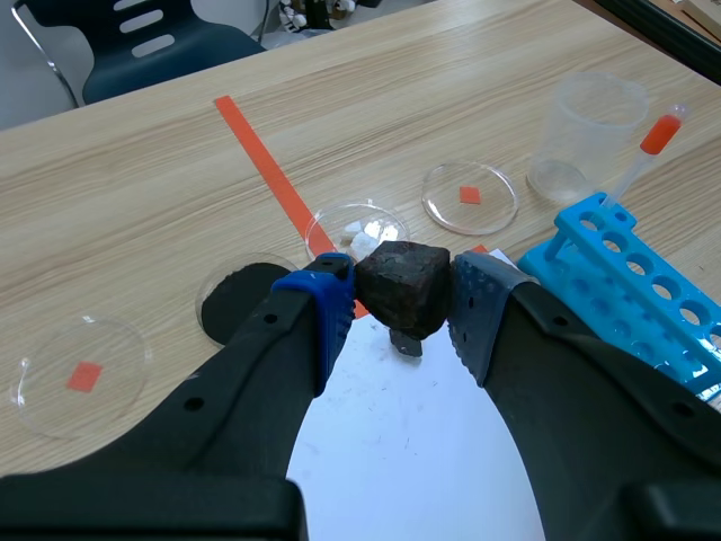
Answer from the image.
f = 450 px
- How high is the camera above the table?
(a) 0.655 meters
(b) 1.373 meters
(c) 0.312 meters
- c
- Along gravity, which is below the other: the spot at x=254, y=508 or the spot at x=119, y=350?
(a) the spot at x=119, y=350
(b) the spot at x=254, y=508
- a
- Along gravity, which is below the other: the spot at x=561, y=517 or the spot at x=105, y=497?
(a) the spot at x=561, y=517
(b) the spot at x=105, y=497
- a
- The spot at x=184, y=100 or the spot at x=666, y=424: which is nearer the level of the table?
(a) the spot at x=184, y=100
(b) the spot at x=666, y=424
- a
